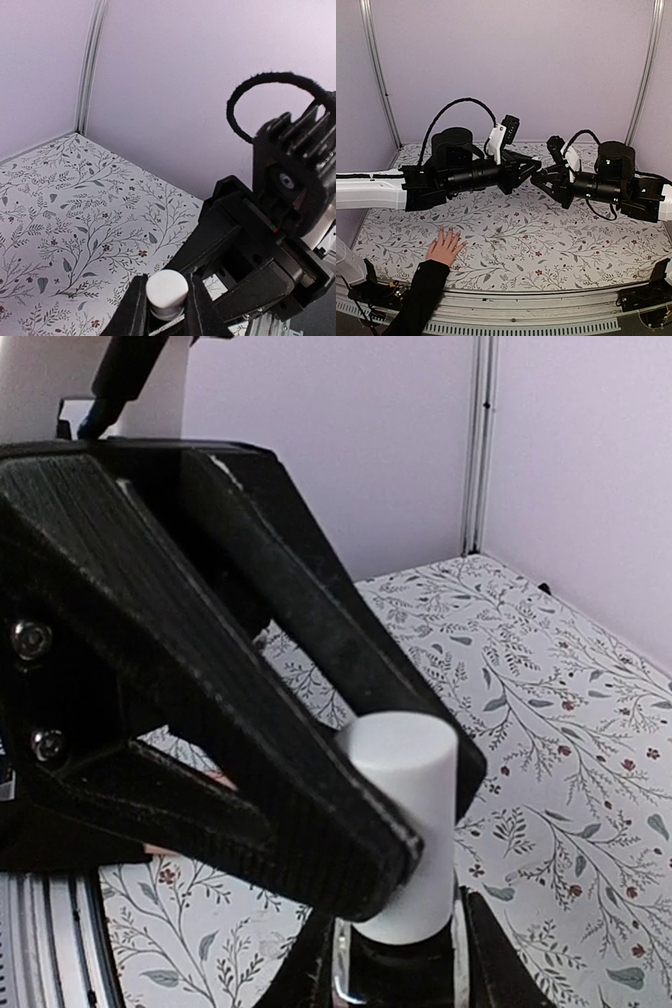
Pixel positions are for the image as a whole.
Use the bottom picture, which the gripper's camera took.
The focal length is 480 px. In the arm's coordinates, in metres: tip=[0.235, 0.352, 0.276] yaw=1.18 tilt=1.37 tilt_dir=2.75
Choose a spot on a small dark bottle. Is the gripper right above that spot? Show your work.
Small dark bottle: pixel (391, 979)
Spot straight below the gripper: (400, 913)
Error right in the picture ≈ -0.001 m
Error up in the picture ≈ -0.020 m
Picture right, in the arm's axes = (cos(yaw), sin(yaw)) = (cos(1.18), sin(1.18)) = (0.381, 0.925)
Picture up, in the arm's axes = (-sin(yaw), cos(yaw)) = (-0.925, 0.381)
Move = error right × picture right + error up × picture up = -0.001 × (0.381, 0.925) + (-0.020) × (-0.925, 0.381) = (0.018, -0.009) m
New position = tip + move = (0.235, 0.352) + (0.018, -0.009) = (0.253, 0.343) m
Distance to move = √(0.018² + (-0.009)²) = 0.02012 m
Lined up (within 0.02 m)? 0.02012 ≥ 0.02, so no
